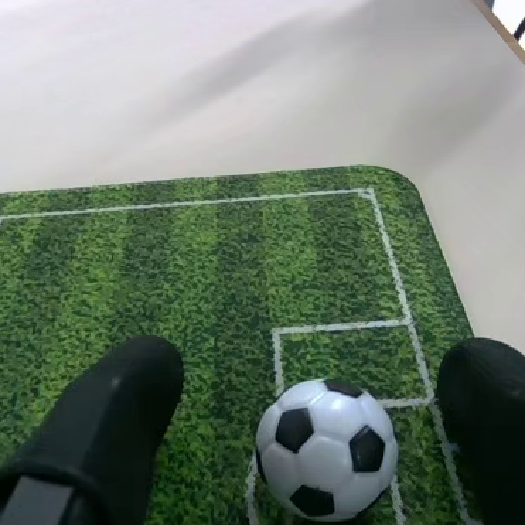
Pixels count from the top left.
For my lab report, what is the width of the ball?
2.2 cm
